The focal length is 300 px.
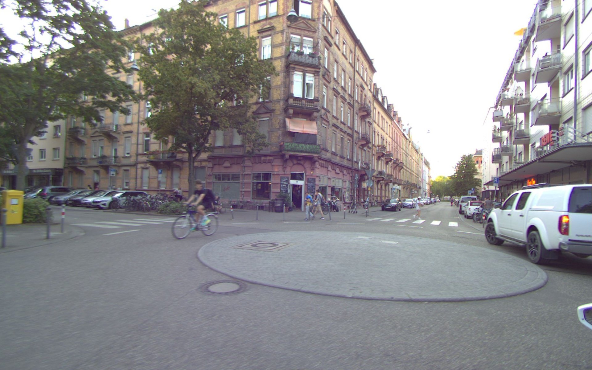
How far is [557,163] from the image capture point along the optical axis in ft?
60.2

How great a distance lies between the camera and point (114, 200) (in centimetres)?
2284

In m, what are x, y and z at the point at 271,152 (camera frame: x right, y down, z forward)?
(-2.14, -2.74, 24.62)

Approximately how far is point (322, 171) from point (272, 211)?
7.03 metres

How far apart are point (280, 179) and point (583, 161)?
18.3 meters

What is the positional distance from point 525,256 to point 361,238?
12.6ft

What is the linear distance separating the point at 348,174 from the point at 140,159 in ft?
74.1

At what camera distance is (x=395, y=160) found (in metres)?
58.4

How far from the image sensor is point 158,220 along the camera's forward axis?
1425cm

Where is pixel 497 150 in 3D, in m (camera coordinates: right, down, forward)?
(21.69, -3.81, 33.06)

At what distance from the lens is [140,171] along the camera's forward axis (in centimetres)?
3252

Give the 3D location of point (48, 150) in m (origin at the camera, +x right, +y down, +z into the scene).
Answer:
(-34.17, -4.79, 41.47)

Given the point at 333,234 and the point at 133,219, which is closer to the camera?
the point at 333,234

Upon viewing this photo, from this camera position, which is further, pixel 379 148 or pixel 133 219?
pixel 379 148

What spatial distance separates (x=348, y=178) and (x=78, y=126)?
32862 millimetres

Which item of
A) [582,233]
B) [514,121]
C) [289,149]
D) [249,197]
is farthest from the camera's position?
[514,121]

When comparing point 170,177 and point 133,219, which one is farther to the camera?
point 170,177

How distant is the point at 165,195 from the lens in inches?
984

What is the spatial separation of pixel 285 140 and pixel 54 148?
36.8 m

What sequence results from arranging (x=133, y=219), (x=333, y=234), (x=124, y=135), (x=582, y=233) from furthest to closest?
(x=124, y=135)
(x=133, y=219)
(x=333, y=234)
(x=582, y=233)

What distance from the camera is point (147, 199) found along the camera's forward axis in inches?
956

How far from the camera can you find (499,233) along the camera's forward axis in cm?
915

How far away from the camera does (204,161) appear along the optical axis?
28.2m
